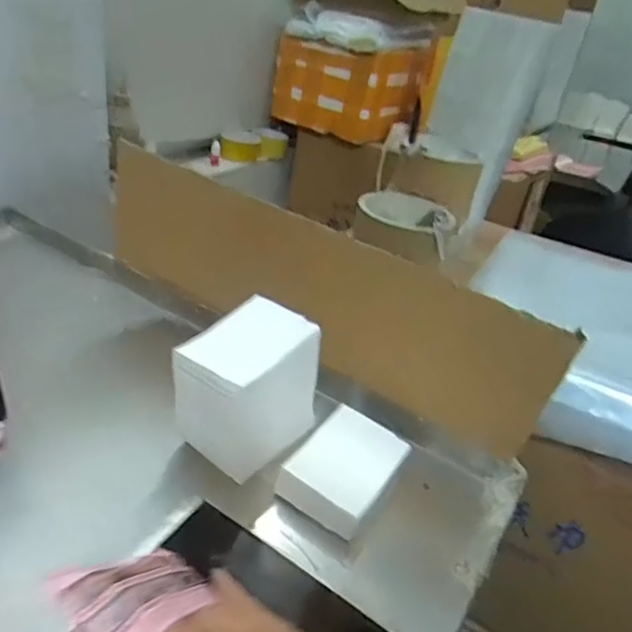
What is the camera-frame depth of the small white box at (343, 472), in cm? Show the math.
Opposite edges: (371, 420), (307, 516)
Physical span across the line of sight ≈ 9.4 cm
Span in the image = √((371 − 307)² + (516 − 420)²) = 115 px
Focal length ≈ 560 px
Depth = focal length × physical span / span in the image = 560 × 9.4 / 115 = 45.8 cm
